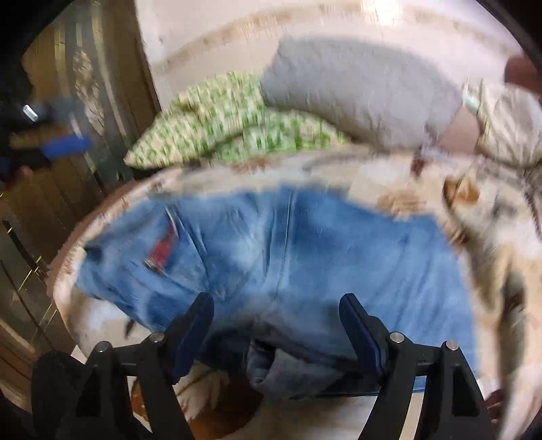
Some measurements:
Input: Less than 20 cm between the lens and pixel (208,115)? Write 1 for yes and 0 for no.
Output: 0
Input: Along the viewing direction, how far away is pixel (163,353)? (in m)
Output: Maybe 0.063 m.
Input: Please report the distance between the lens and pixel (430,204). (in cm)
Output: Somewhere near 25.5 cm.
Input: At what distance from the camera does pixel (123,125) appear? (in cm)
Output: The depth is 76.8 cm.
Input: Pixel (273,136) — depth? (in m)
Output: 0.487 m from the camera.
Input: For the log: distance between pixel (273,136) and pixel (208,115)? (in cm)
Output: Around 21.3 cm.
